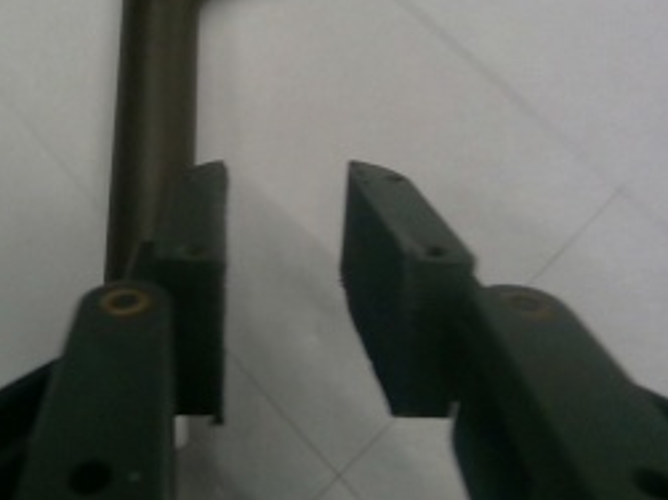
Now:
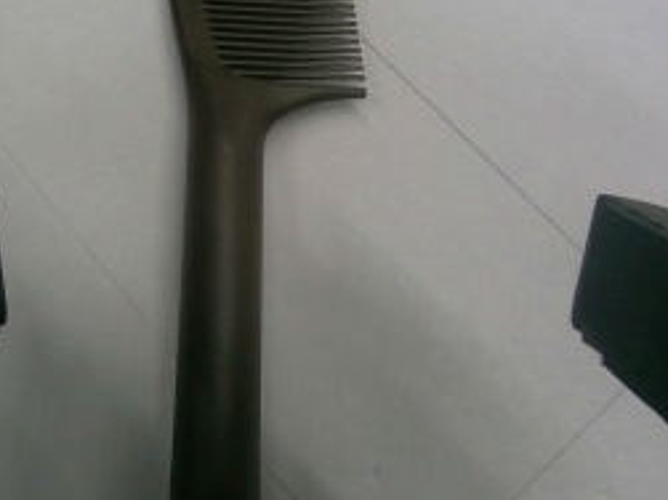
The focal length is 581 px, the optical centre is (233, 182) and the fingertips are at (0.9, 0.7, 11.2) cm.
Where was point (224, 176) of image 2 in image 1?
[157, 36]
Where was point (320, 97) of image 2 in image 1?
out of view
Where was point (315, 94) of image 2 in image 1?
out of view
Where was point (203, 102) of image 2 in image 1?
out of view
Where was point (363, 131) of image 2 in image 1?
[302, 2]
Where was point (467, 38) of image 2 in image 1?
out of view
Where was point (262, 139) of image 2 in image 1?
[198, 4]
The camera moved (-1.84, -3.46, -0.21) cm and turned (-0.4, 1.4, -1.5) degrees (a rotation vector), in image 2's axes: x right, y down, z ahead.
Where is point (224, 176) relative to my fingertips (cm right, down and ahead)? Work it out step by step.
Match in image 1: (157, 36)
Lens distortion: small
Without the rotation = (157, 36) rotated by (0.4, -1.4, 1.5) degrees = (146, 29)
Disparity in y = 29 - 176 = -147 px
Pixels from centre = 29 - 182 = -153 px
Depth = (focal length * move down - pixels from centre * move ahead) / disparity = (581 * (-3.46) - (-153) * (-0.21)) / (-147) = (-2010.26 - 32.13) / (-147) = -2042.39 / (-147) = 13.9 cm
Right of the camera = (x - centre x) * depth / focal length = (224 - 233) * 13.9 / 581 = -0.2 cm
Down from the camera = (y - centre y) * depth / focal length = (176 - 182) * 13.9 / 581 = -0.1 cm
Offset = (right, down, depth) - fingertips = (-0.2, -0.1, 13.9) - (0.9, 0.7, 11.2) = (-1.1, -0.8, 2.7) cm
Between the fingers? no
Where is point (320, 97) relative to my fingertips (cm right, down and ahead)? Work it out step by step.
Match in image 1: out of view, so can't triangulate
Depth ≈ 14.8 cm
Right of the camera = (x - centre x) * depth / focal length = (320 - 233) * 14.8 / 581 = 2.2 cm
Down from the camera = (y - centre y) * depth / focal length = (97 - 182) * 14.8 / 581 = -2.2 cm
Offset = (right, down, depth) - fingertips = (2.2, -2.2, 14.8) - (0.9, 0.7, 11.2) = (1.3, -2.9, 3.6) cm
Between the fingers? no
